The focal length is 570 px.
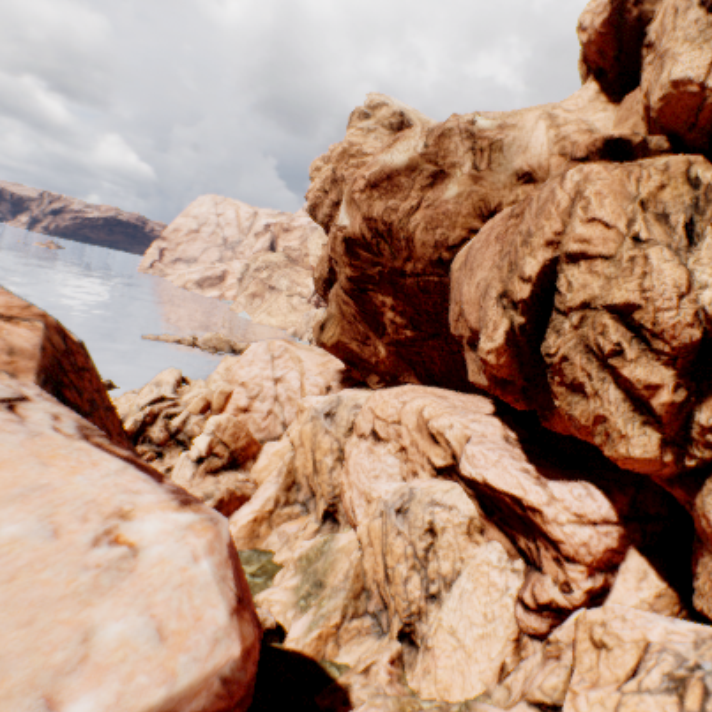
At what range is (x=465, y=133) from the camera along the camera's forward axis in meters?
25.0

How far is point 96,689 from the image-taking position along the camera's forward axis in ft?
25.0

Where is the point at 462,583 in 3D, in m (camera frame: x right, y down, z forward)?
(4.10, 8.48, 22.05)

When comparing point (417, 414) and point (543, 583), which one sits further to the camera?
point (417, 414)

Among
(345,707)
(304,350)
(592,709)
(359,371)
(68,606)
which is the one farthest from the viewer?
(304,350)

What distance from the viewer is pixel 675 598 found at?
56.1 feet

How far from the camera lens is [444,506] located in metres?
23.1

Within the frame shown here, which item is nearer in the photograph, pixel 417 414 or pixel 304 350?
pixel 417 414

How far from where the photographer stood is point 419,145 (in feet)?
87.1

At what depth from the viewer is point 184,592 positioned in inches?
356

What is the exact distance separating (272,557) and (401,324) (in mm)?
14771

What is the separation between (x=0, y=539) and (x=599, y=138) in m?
19.3

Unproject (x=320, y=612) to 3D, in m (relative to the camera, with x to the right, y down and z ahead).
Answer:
(-1.35, 10.57, 25.00)

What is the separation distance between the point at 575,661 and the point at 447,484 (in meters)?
10.0

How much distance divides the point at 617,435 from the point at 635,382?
69.8 inches

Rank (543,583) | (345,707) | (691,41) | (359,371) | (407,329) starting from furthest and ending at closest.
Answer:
(359,371) > (407,329) > (345,707) > (543,583) > (691,41)

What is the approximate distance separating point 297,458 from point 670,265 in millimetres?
26969

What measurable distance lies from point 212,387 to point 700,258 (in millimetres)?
37164

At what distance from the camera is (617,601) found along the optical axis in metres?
18.0

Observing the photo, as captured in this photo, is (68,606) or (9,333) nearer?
(68,606)

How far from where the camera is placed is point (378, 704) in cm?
1689

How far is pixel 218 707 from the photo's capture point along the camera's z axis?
848 cm

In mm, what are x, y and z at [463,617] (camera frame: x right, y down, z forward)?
(4064, 9494, 21618)
